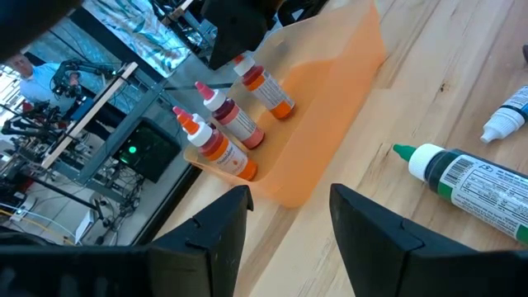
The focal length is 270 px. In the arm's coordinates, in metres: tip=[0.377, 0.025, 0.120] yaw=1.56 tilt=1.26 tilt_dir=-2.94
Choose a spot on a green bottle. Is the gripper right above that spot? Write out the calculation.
Green bottle: at (483, 186)
Going straight down, the gripper lands at: (386, 296)
Error right in the picture ≈ 0.080 m
Error up in the picture ≈ 0.032 m
Picture right, in the arm's axes = (cos(yaw), sin(yaw)) = (cos(1.56), sin(1.56)) = (0.011, 1.000)
Picture up, in the arm's axes = (-sin(yaw), cos(yaw)) = (-1.000, 0.011)
Move = error right × picture right + error up × picture up = 0.080 × (0.011, 1.000) + 0.032 × (-1.000, 0.011) = (-0.031, 0.080) m
Target = tip + move = (0.377, 0.025) + (-0.031, 0.080) = (0.346, 0.105) m
Distance to move = √((-0.031)² + 0.080²) = 0.086 m
Lined up (within 0.02 m)? 0.086 ≥ 0.02, so no
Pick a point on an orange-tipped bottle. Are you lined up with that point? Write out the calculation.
Orange-tipped bottle: at (219, 149)
Going straight down, the gripper lands at: (386, 296)
Error right in the picture ≈ -0.117 m
Error up in the picture ≈ 0.162 m
Picture right, in the arm's axes = (cos(yaw), sin(yaw)) = (cos(1.56), sin(1.56)) = (0.011, 1.000)
Picture up, in the arm's axes = (-sin(yaw), cos(yaw)) = (-1.000, 0.011)
Move = error right × picture right + error up × picture up = -0.117 × (0.011, 1.000) + 0.162 × (-1.000, 0.011) = (-0.163, -0.115) m
Target = tip + move = (0.377, 0.025) + (-0.163, -0.115) = (0.214, -0.090) m
Distance to move = √((-0.163)² + (-0.115)²) = 0.199 m
Lined up (within 0.02 m)? 0.199 ≥ 0.02, so no
